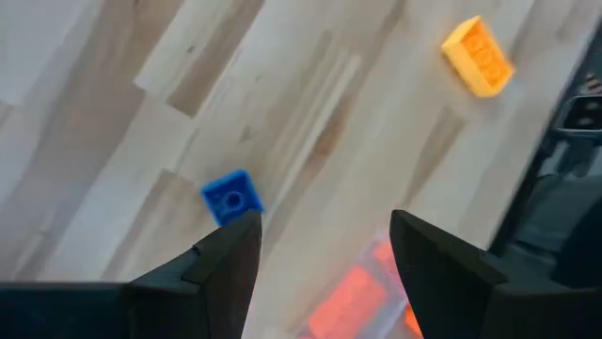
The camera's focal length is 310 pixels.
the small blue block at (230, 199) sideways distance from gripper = 6.1 cm left
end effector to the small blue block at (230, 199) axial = 9.7 cm
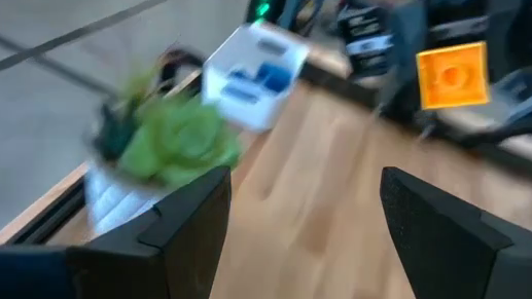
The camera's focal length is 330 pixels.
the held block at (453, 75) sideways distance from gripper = 9.4 cm right
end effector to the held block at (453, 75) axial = 10.5 cm
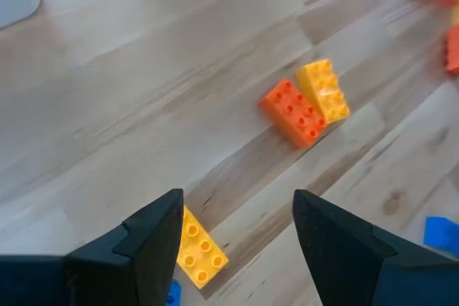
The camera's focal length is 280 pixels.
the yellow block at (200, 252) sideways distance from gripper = 2.4 cm left
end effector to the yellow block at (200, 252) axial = 7.9 cm
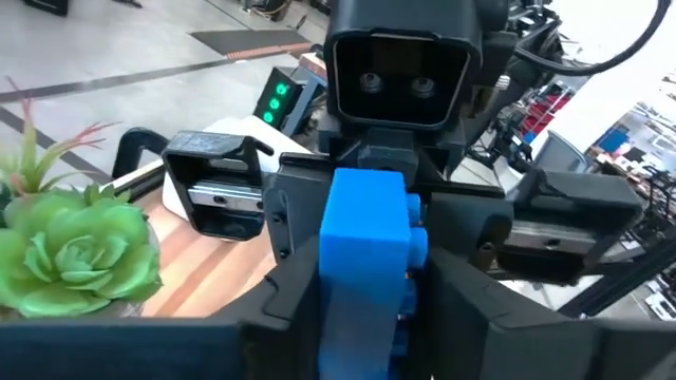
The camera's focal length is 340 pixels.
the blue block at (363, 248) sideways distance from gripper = 0.5 cm left
